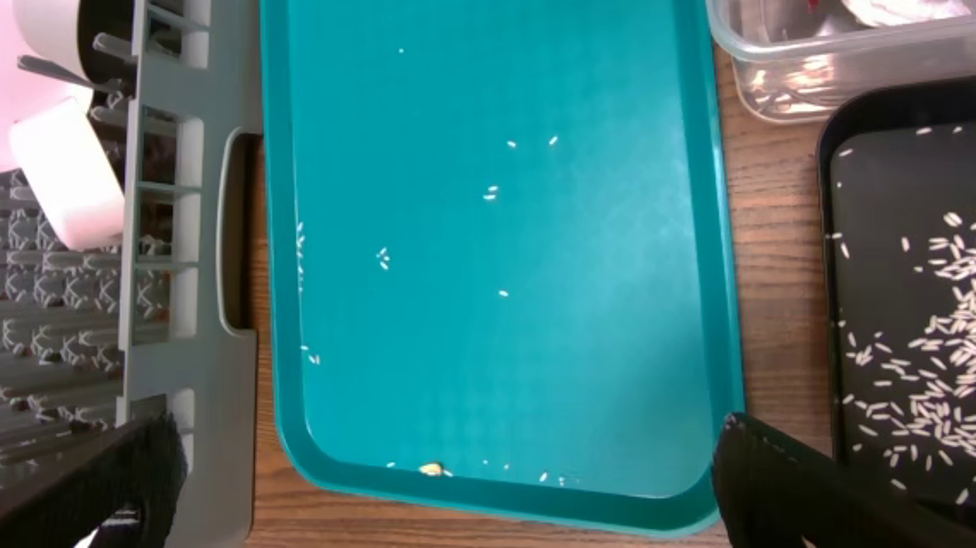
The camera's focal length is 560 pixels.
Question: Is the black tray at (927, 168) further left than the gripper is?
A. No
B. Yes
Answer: A

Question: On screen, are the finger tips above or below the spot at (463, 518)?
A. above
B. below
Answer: A

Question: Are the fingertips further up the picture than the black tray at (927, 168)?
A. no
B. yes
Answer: A

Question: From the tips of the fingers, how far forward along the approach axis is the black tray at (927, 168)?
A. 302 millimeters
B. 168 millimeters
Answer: B

